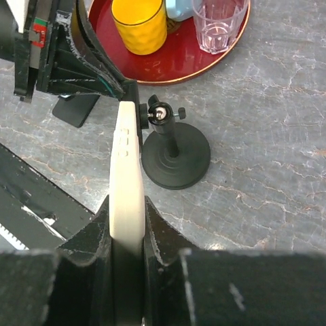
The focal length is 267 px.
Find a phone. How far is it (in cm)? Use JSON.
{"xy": [76, 111], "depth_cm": 50.2}
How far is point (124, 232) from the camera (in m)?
0.09
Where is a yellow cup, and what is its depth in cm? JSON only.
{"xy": [138, 23], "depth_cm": 41.6}
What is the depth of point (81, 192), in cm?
46.7
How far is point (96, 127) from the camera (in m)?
0.49
